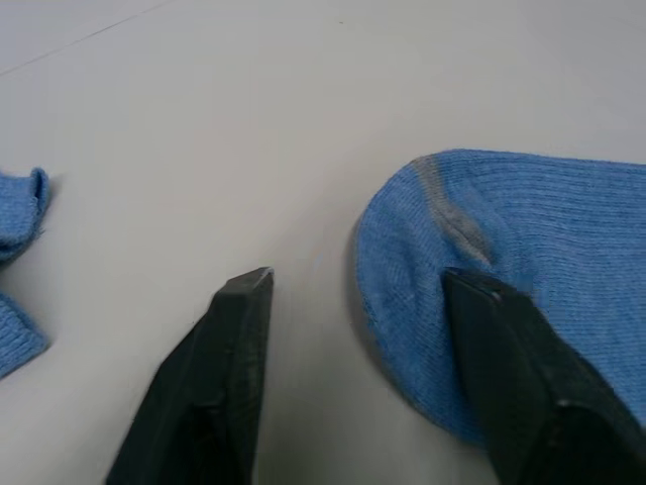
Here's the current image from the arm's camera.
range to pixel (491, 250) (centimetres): 10.0
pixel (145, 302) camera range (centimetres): 10.9
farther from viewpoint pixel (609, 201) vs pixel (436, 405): pixel (609, 201)
